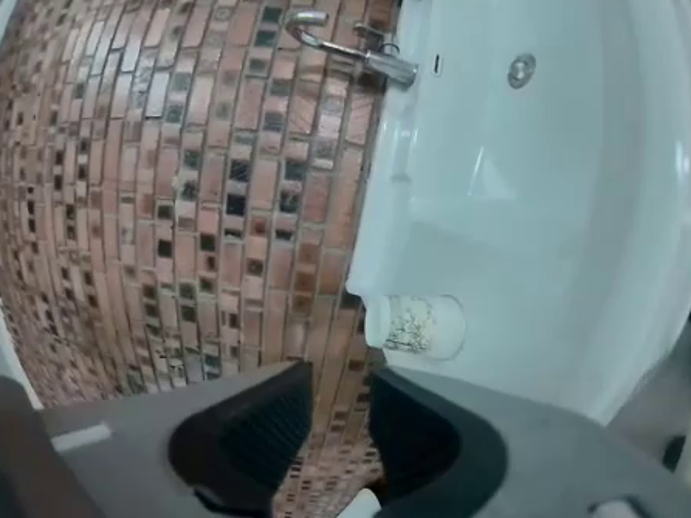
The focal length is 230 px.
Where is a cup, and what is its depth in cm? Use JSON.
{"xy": [417, 324], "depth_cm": 22.3}
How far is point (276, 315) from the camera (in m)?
0.585
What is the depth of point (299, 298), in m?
0.579
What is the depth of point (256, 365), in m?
0.618
